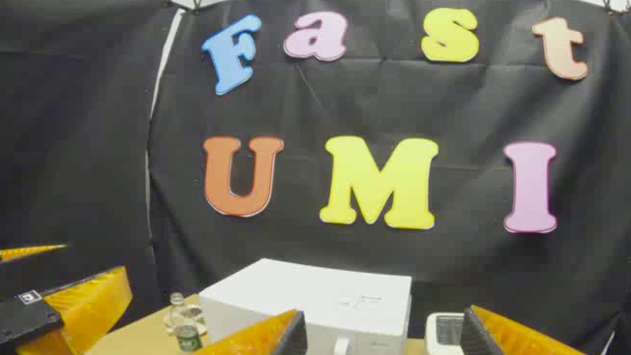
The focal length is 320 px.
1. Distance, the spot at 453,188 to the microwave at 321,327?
24.1 inches.
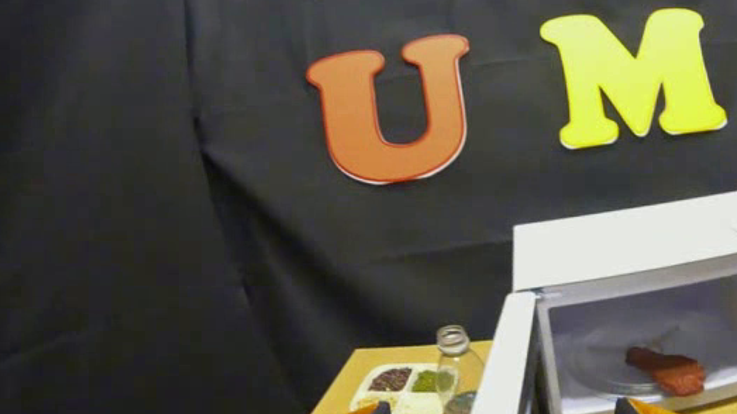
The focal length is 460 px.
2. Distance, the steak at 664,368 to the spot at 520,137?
21.3 inches.
